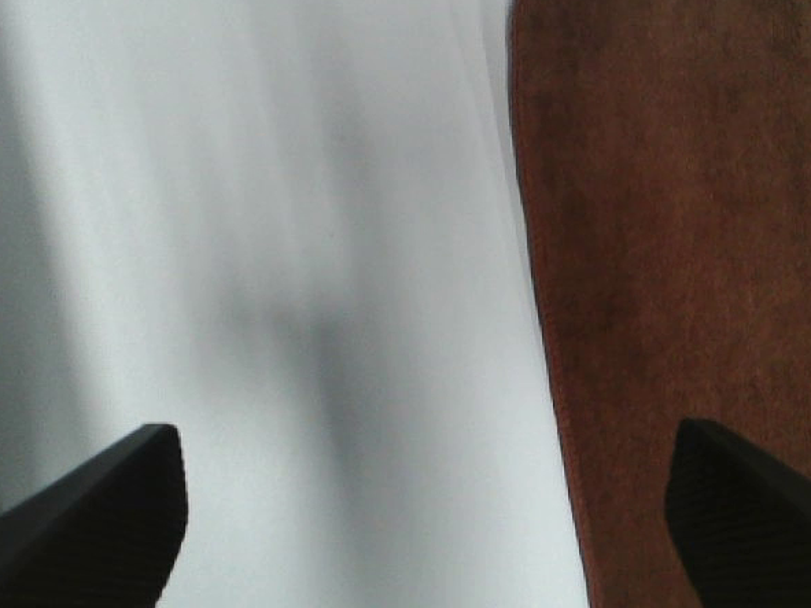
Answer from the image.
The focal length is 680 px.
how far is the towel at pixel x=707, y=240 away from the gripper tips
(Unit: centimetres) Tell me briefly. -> The towel at pixel x=707, y=240 is 16.0 cm away.
